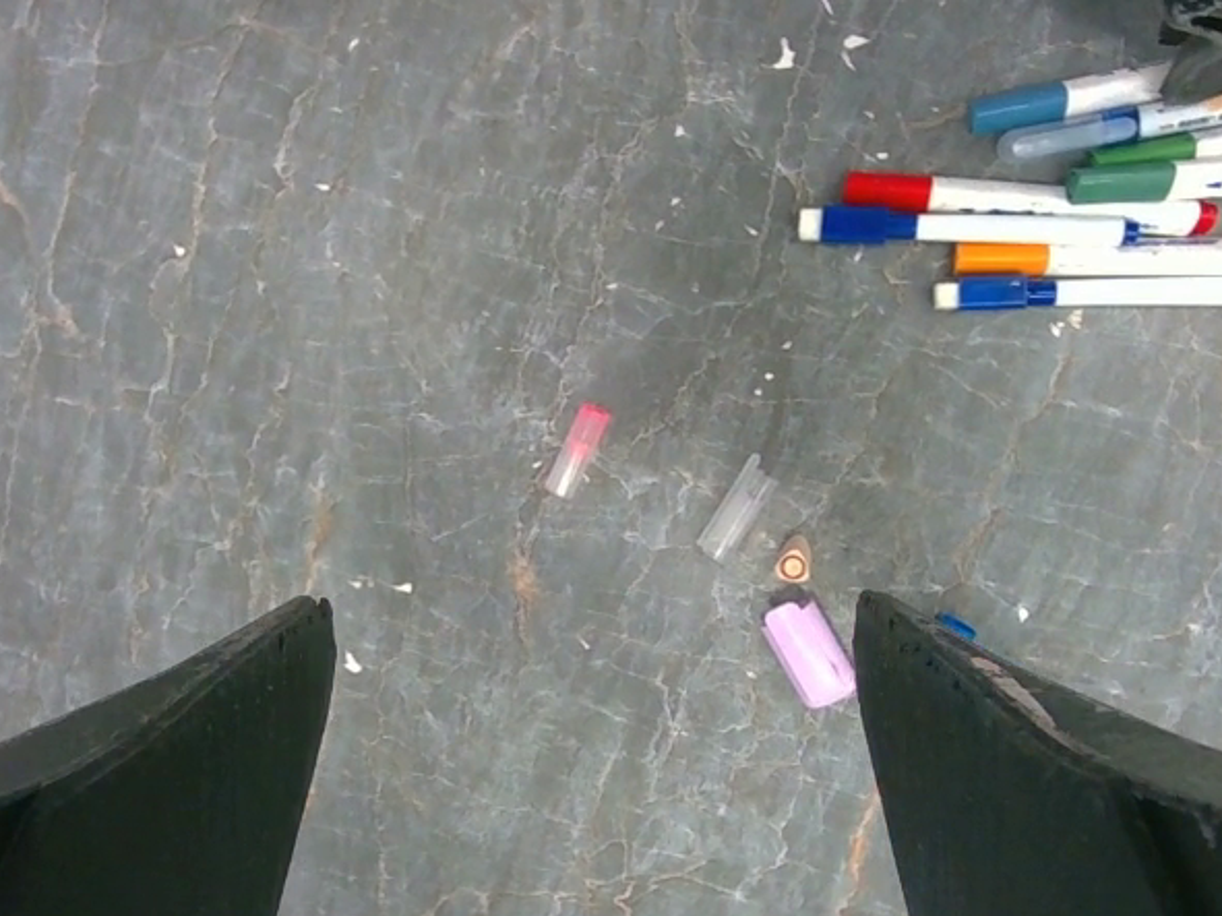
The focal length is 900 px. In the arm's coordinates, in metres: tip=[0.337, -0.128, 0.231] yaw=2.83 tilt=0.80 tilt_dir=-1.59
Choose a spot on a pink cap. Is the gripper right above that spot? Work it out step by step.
Pink cap: at (797, 629)
Spot straight below the gripper: (748, 481)
Gap right in the picture ≈ 0.021 m
Gap up in the picture ≈ -0.055 m
Picture right, in the arm's axes = (cos(yaw), sin(yaw)) = (cos(2.83), sin(2.83)) = (-0.952, 0.307)
Picture up, in the arm's axes = (-sin(yaw), cos(yaw)) = (-0.307, -0.952)
Move = gap right · picture right + gap up · picture up = 0.021 · (-0.952, 0.307) + (-0.055) · (-0.307, -0.952) = (-0.003, 0.059) m
Goal = tip + move = (0.337, -0.128) + (-0.003, 0.059) = (0.334, -0.069) m
Distance to move = √((-0.003)² + 0.059²) = 0.059 m
Lined up (within 0.02 m)? 0.059 ≥ 0.02, so no
